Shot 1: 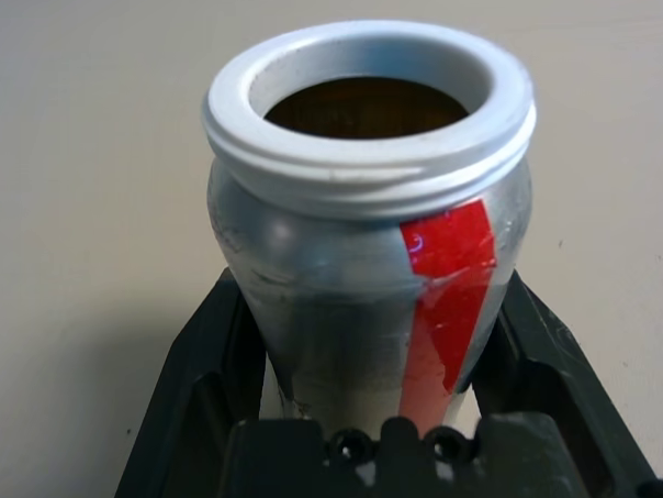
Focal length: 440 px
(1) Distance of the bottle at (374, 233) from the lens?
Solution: ~2.3 inches
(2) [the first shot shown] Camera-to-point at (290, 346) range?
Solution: ~3.1 inches
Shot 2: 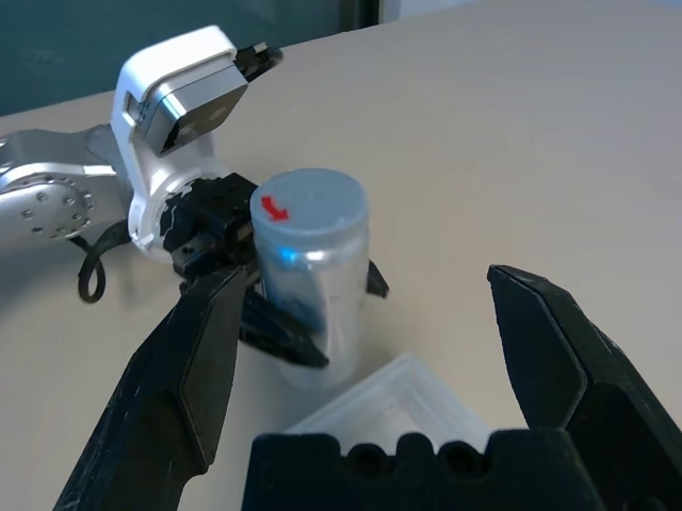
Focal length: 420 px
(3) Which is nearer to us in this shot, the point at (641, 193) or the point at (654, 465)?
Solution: The point at (654, 465)
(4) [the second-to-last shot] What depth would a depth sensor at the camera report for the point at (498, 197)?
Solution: ~2.4 inches
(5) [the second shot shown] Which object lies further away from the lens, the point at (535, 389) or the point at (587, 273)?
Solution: The point at (587, 273)
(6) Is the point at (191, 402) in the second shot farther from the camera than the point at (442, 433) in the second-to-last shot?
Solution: Yes
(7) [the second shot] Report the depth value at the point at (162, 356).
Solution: ~3.4 inches
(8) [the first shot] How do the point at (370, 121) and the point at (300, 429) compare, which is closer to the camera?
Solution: The point at (300, 429)
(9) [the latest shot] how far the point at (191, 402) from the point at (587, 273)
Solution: ~13.9 inches
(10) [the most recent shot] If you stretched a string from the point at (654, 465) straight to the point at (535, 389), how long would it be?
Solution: ~1.1 inches
